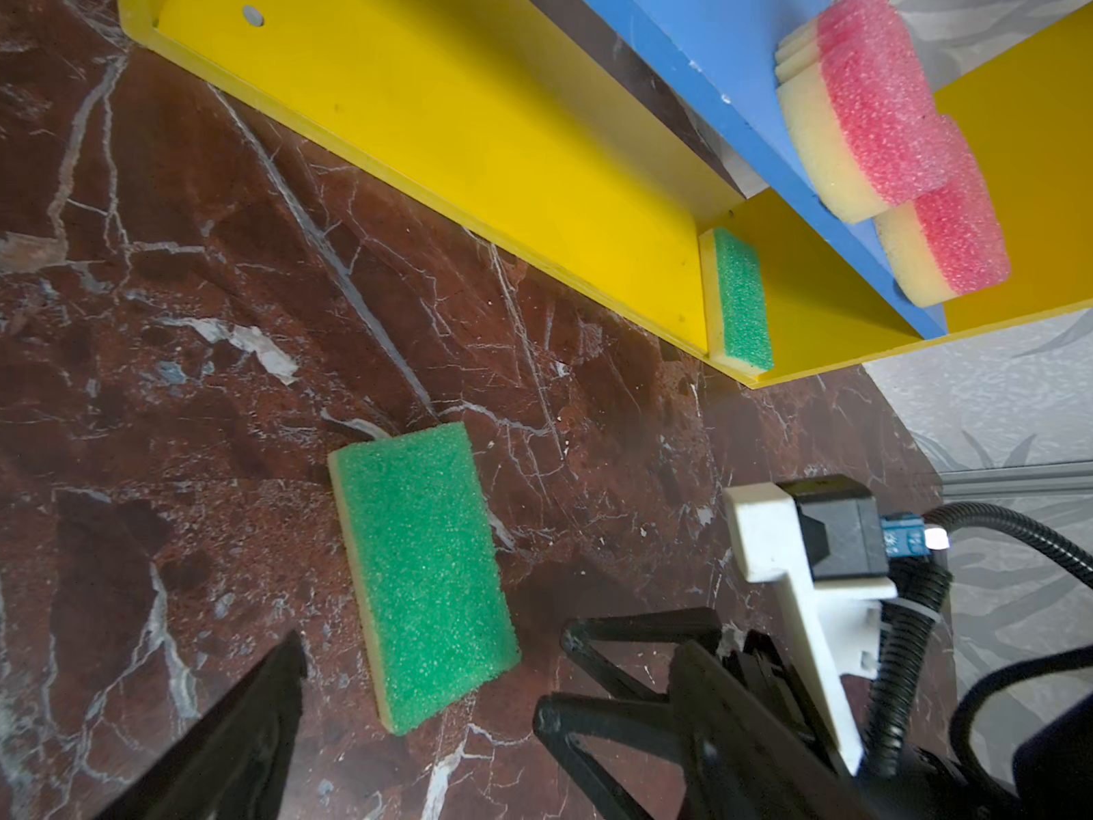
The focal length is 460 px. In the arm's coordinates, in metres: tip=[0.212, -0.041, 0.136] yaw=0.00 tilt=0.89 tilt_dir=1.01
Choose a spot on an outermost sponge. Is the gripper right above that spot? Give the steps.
Outermost sponge: at (434, 616)
Where the gripper would land: (310, 601)
Offset right in the image ≈ 0.052 m
Offset up in the image ≈ -0.008 m
Image right, in the arm's axes = (cos(yaw), sin(yaw)) = (cos(0.00), sin(0.00)) = (1.000, 0.000)
Image up, in the arm's axes = (-sin(yaw), cos(yaw)) = (0.000, 1.000)
Move = offset right · image right + offset up · image up = 0.052 · (1.000, 0.000) + (-0.008) · (0.000, 1.000) = (0.052, -0.008) m
Goal = tip + move = (0.212, -0.041) + (0.052, -0.008) = (0.264, -0.049) m
Distance to move = √(0.052² + (-0.008)²) = 0.053 m
Lined up (within 0.02 m)? 0.053 ≥ 0.02, so no
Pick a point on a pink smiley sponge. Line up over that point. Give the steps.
Pink smiley sponge: at (940, 234)
Where the gripper would land: (310, 601)
Offset right in the image ≈ 0.285 m
Offset up in the image ≈ 0.178 m
Image right, in the arm's axes = (cos(yaw), sin(yaw)) = (cos(0.00), sin(0.00)) = (1.000, 0.000)
Image up, in the arm's axes = (-sin(yaw), cos(yaw)) = (0.000, 1.000)
Move = offset right · image right + offset up · image up = 0.285 · (1.000, 0.000) + 0.178 · (0.000, 1.000) = (0.285, 0.178) m
Goal = tip + move = (0.212, -0.041) + (0.285, 0.178) = (0.497, 0.137) m
Distance to move = √(0.285² + 0.178²) = 0.336 m
Lined up to begin with (within 0.02 m)? 0.336 ≥ 0.02, so no
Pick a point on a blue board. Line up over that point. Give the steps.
Blue board: at (708, 44)
Where the gripper would land: (310, 601)
Offset right in the image ≈ 0.108 m
Offset up in the image ≈ 0.215 m
Image right, in the arm's axes = (cos(yaw), sin(yaw)) = (cos(0.00), sin(0.00)) = (1.000, 0.000)
Image up, in the arm's axes = (-sin(yaw), cos(yaw)) = (0.000, 1.000)
Move = offset right · image right + offset up · image up = 0.108 · (1.000, 0.000) + 0.215 · (0.000, 1.000) = (0.108, 0.215) m
Goal = tip + move = (0.212, -0.041) + (0.108, 0.215) = (0.320, 0.174) m
Distance to move = √(0.108² + 0.215²) = 0.241 m
Lined up to begin with (within 0.02 m)? 0.241 ≥ 0.02, so no
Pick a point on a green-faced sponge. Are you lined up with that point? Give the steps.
Green-faced sponge: at (730, 263)
Where the gripper would land: (310, 601)
Offset right in the image ≈ 0.329 m
Offset up in the image ≈ 0.243 m
Image right, in the arm's axes = (cos(yaw), sin(yaw)) = (cos(0.00), sin(0.00)) = (1.000, 0.000)
Image up, in the arm's axes = (-sin(yaw), cos(yaw)) = (0.000, 1.000)
Move = offset right · image right + offset up · image up = 0.329 · (1.000, 0.000) + 0.243 · (0.000, 1.000) = (0.329, 0.243) m
Goal = tip + move = (0.212, -0.041) + (0.329, 0.243) = (0.541, 0.202) m
Distance to move = √(0.329² + 0.243²) = 0.409 m
Lined up (within 0.02 m)? 0.409 ≥ 0.02, so no
